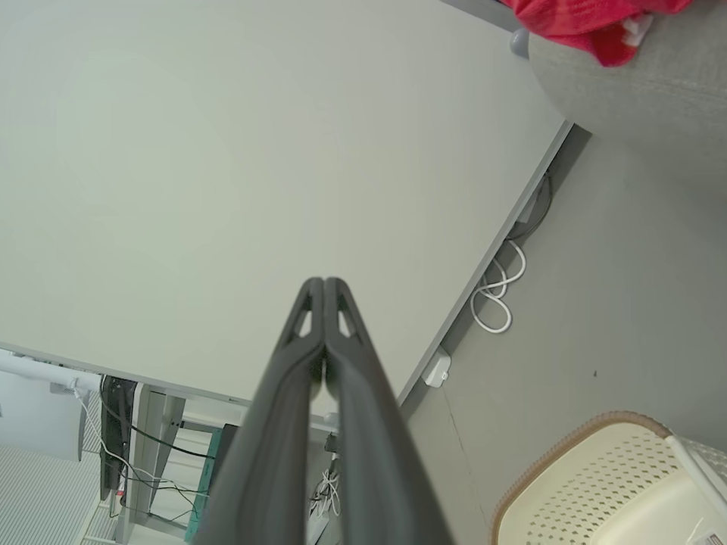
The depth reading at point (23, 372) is forty-two inches.
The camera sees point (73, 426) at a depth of forty-six inches.
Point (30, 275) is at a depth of twenty-eight inches.
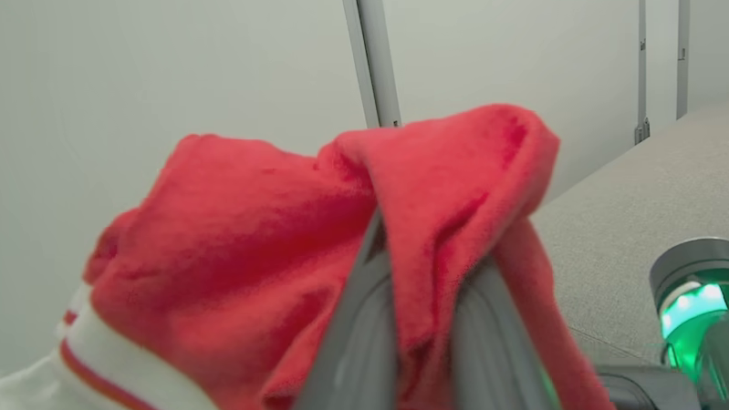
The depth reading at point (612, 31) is forty-six inches.
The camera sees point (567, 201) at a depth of twenty-seven inches.
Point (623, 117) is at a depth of fifty-two inches.
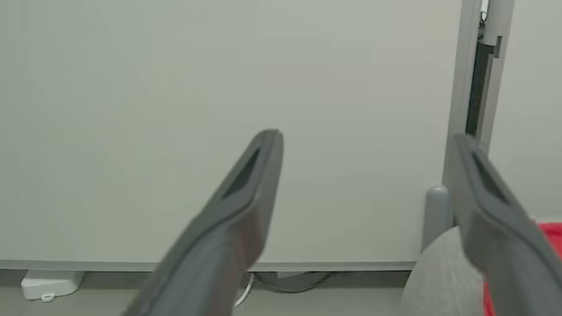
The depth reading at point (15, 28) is twenty-six inches.
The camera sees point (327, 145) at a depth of twenty-seven inches.
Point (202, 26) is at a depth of twenty-five inches.
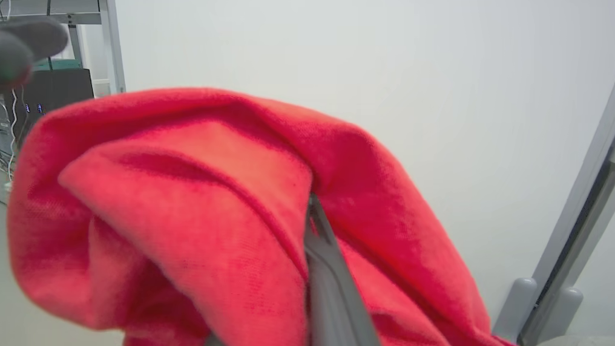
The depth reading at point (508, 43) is eighteen inches.
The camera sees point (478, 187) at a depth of twenty-two inches.
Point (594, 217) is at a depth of twenty inches.
